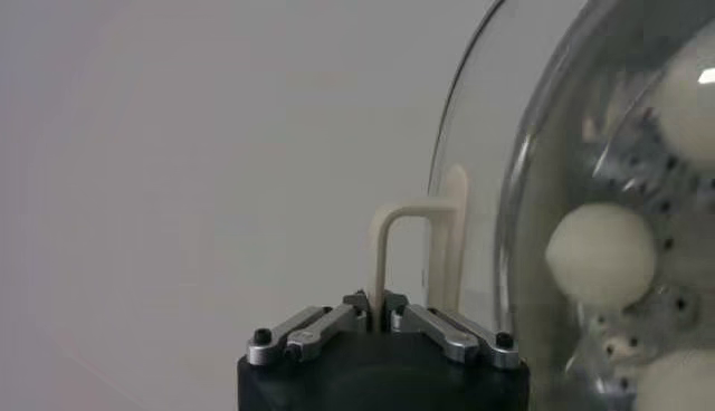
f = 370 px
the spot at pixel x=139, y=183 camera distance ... 18.3 in
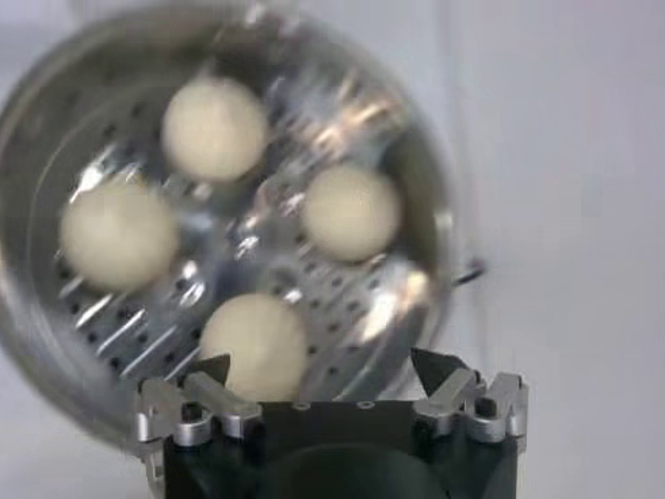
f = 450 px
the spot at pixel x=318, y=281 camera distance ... 13.7 in
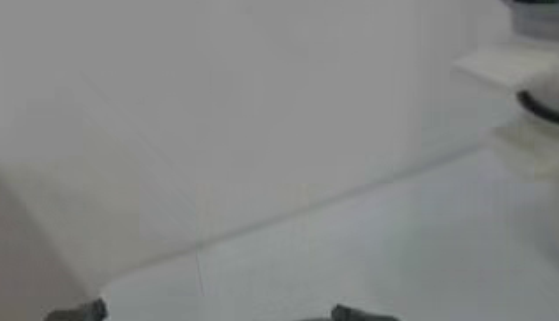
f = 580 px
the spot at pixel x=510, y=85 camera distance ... 13.8 in
